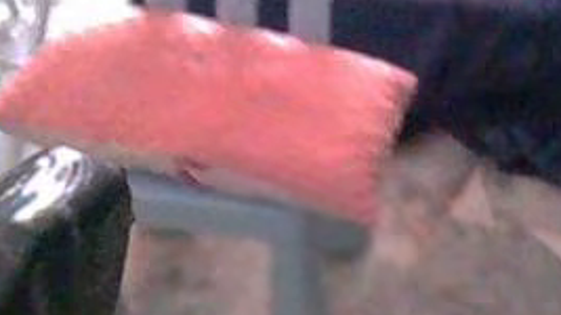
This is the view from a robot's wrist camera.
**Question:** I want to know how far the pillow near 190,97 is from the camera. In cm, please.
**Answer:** Maybe 87.0 cm.

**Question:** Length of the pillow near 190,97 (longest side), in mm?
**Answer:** Best guess, 402 mm.

